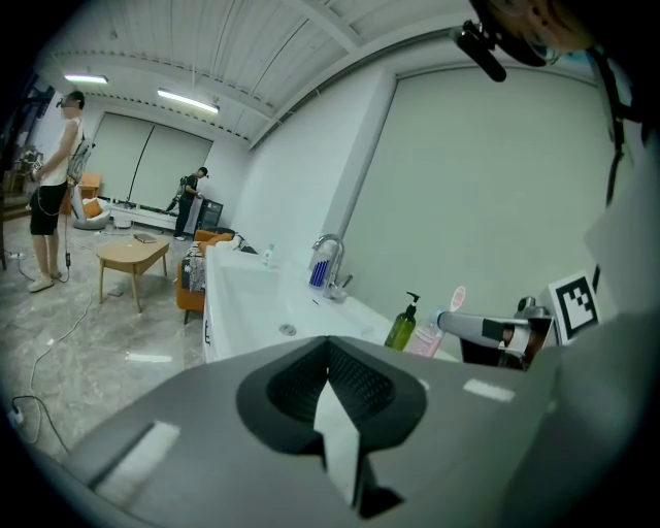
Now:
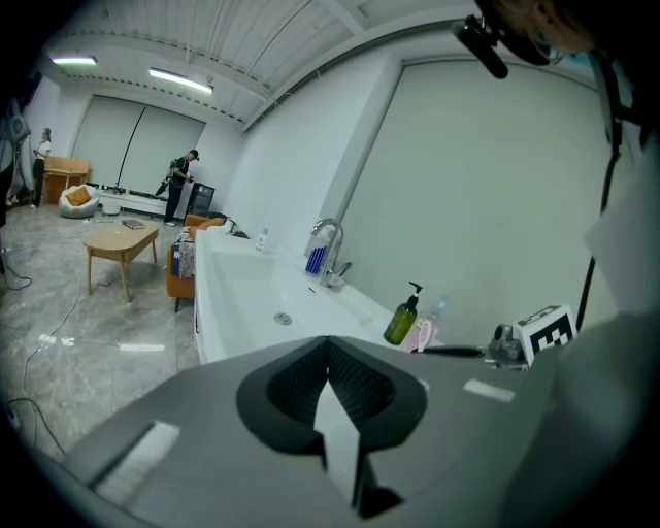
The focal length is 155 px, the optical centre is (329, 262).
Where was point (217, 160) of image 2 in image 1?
[225, 177]
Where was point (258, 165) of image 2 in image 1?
[264, 182]
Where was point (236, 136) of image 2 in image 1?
[243, 154]
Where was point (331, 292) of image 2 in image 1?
[334, 304]
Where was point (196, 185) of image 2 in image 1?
[205, 201]
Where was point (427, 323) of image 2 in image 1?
[426, 331]
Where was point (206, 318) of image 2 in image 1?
[217, 330]
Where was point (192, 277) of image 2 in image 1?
[202, 291]
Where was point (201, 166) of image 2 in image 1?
[209, 183]
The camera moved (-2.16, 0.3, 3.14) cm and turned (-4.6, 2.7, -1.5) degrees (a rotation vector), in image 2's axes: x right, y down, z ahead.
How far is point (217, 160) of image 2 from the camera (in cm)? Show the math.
Same point in image 1: (225, 177)
Lens distortion: too large to triangulate
Estimated depth ≈ 280.5 cm
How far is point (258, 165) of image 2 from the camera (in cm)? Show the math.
Same point in image 1: (264, 182)
Lens distortion: too large to triangulate
Estimated depth ≈ 170.1 cm
